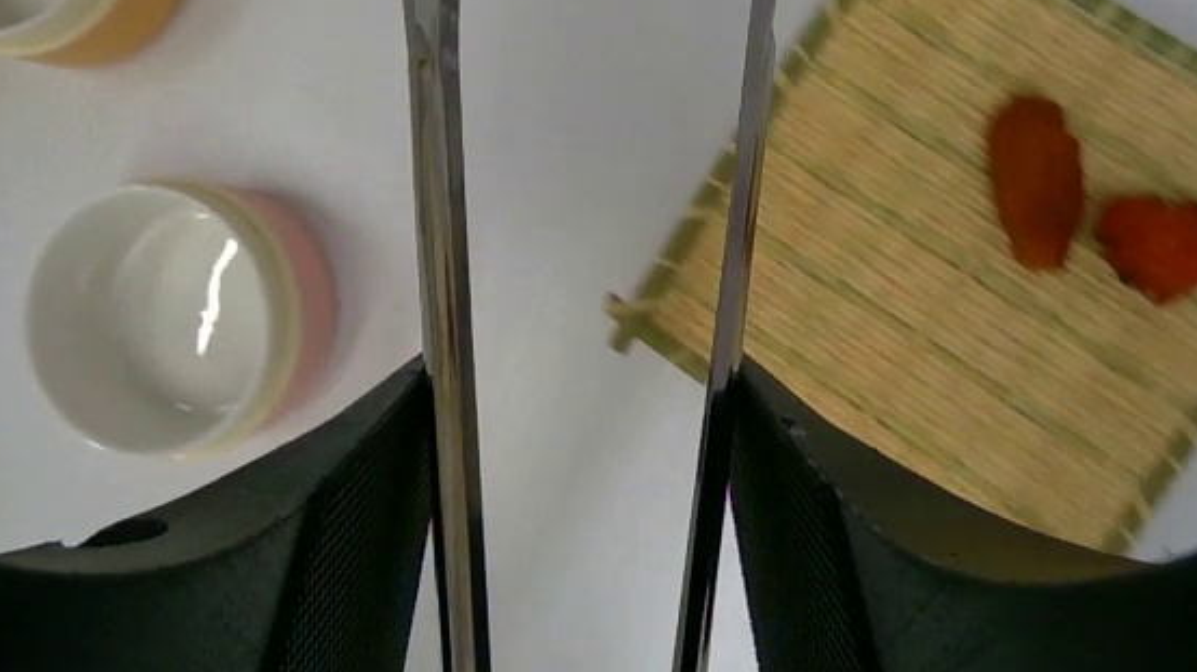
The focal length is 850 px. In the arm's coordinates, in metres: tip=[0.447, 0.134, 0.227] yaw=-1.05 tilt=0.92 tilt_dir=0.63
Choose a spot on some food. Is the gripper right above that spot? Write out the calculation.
Food: at (1036, 154)
Where the gripper would land: (651, 319)
Offset right in the image ~ 0.143 m
Offset up in the image ~ 0.063 m
Image right, in the arm's axes = (cos(yaw), sin(yaw)) = (cos(-1.05), sin(-1.05)) = (0.498, -0.867)
Image up, in the arm's axes = (-sin(yaw), cos(yaw)) = (0.867, 0.498)
Move = offset right * image right + offset up * image up = 0.143 * (0.498, -0.867) + 0.063 * (0.867, 0.498) = (0.126, -0.093) m
Goal = tip + move = (0.447, 0.134) + (0.126, -0.093) = (0.573, 0.041) m
Length of the move = sqrt(0.126**2 + (-0.093)**2) = 0.157 m
Lined up (within 0.02 m)? 0.157 >= 0.02, so no
